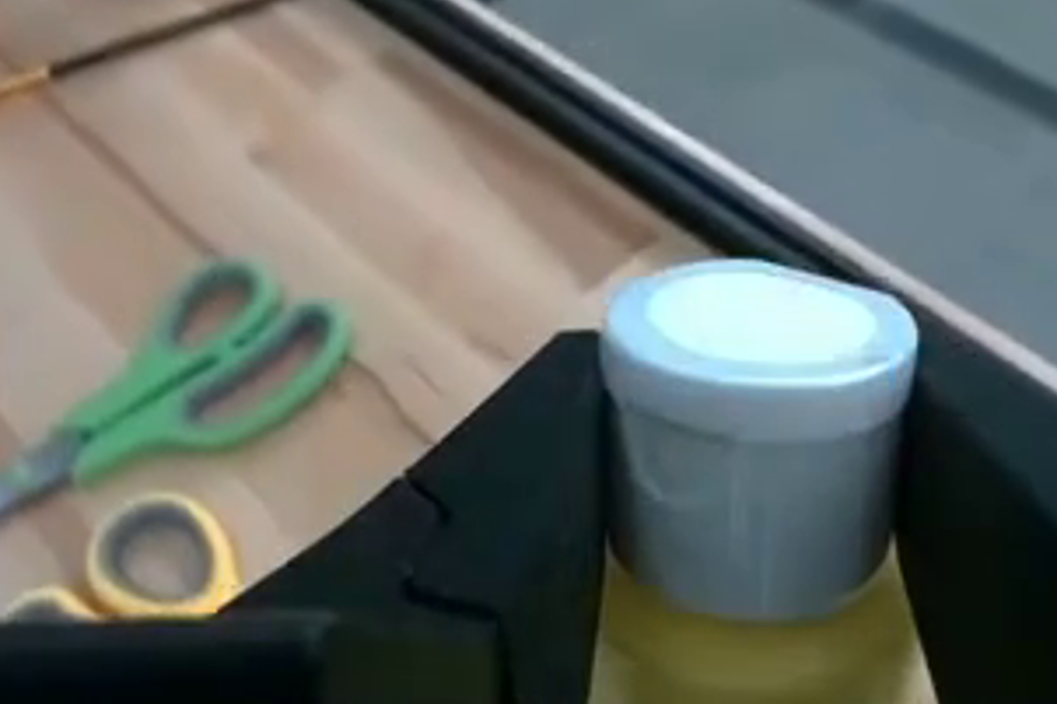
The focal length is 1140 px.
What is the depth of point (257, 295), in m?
0.426
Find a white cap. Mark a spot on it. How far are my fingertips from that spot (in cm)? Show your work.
Where the fingertips would meet: at (770, 390), depth ≈ 10.9 cm
White cap: at (754, 348), depth ≈ 9.4 cm
Forward = object depth - fingertip depth = 9.4 - 10.9 = -1.5 cm
Right of the fingertips ≈ -0.3 cm
Down from the fingertips ≈ -0.6 cm
Total distance = sqrt(forward^2 + right^2 + down^2) = sqrt((-1.5)^2 + (-0.3)^2 + (-0.6)^2) = 1.6 cm
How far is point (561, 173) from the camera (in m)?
0.484
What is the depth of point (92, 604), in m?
0.355
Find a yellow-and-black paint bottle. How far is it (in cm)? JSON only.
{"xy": [754, 698], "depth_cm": 9.2}
